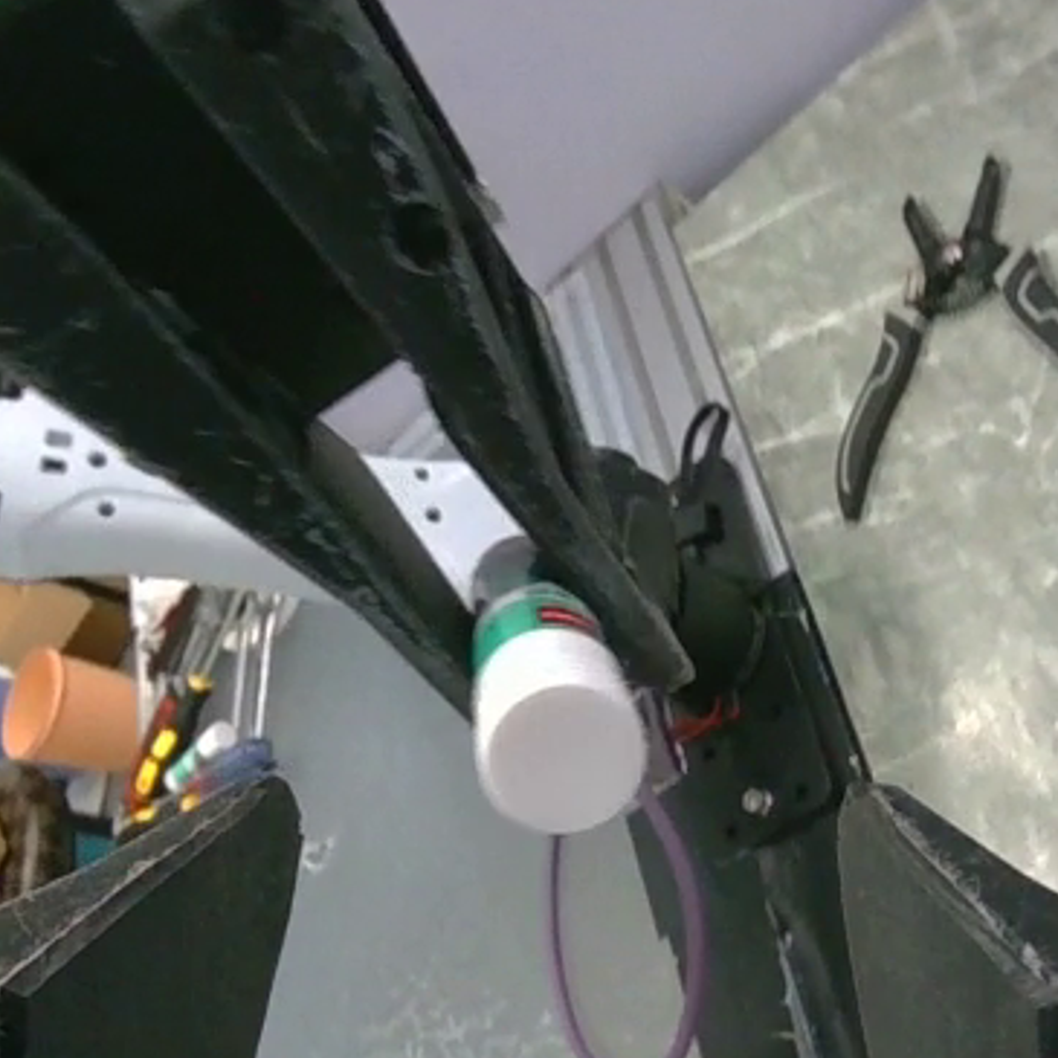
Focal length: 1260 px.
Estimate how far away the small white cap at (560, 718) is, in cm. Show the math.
Real size ~ 2.7 cm
Endpoints: (560, 627), (560, 833)
Size in the image = 833 - 627 = 206 px
Depth = focal length * real size / size in the image = 1260 * 2.7 / 206 = 16.5 cm
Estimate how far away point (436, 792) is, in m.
0.730
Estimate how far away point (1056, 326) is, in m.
0.524
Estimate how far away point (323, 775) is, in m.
0.814
